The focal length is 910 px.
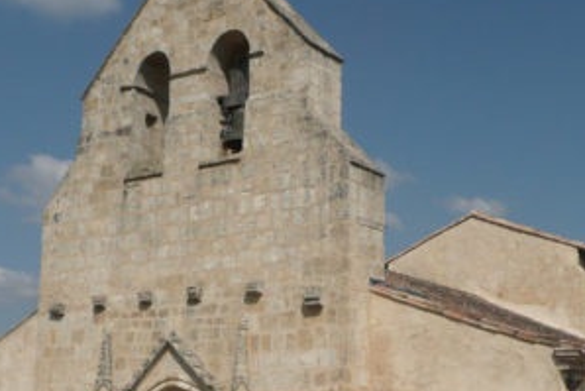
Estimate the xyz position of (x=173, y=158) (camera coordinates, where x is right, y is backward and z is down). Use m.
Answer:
(-1.99, -15.70, -0.62)

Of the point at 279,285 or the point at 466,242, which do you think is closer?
the point at 279,285

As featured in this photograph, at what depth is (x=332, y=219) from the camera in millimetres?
13408

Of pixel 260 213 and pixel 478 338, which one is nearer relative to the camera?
pixel 478 338

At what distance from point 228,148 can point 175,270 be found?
2.27m

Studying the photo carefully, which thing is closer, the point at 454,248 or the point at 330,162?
the point at 330,162

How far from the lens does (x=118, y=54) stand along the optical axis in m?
17.2

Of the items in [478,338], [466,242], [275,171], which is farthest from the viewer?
[466,242]

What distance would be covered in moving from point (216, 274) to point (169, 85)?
12.1 ft

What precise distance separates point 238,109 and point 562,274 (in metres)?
8.17

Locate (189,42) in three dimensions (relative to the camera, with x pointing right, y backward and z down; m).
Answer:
(-1.74, -16.01, -2.59)

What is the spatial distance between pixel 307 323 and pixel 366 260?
1.26 m

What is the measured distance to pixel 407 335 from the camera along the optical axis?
41.7 feet

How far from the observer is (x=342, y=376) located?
12745 mm

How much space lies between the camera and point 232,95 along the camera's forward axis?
15.7 metres

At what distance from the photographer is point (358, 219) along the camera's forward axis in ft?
43.8

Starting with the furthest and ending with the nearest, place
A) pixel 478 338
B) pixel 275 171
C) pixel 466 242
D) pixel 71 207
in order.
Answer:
pixel 466 242 → pixel 71 207 → pixel 275 171 → pixel 478 338

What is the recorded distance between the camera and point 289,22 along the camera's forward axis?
1452 centimetres

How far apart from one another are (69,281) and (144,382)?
2.89m

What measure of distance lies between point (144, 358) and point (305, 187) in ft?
13.5

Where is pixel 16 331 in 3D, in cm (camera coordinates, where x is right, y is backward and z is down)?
(-536, -1810, 265)

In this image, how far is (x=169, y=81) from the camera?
16330 millimetres

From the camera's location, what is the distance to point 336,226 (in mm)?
13332
